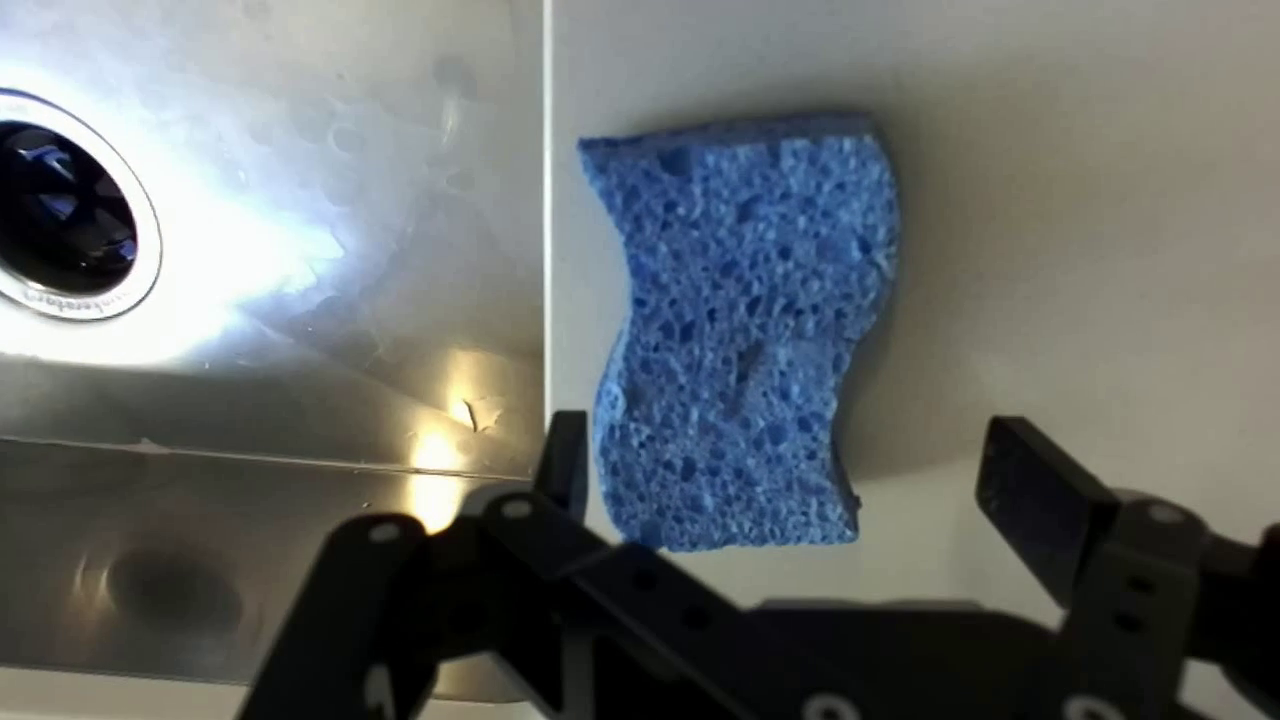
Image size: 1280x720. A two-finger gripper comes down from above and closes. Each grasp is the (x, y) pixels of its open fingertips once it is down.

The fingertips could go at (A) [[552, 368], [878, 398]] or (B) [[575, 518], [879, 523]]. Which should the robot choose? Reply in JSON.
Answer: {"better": "A", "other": "slips"}

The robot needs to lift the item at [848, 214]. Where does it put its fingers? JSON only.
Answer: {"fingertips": [[556, 340], [904, 332]]}

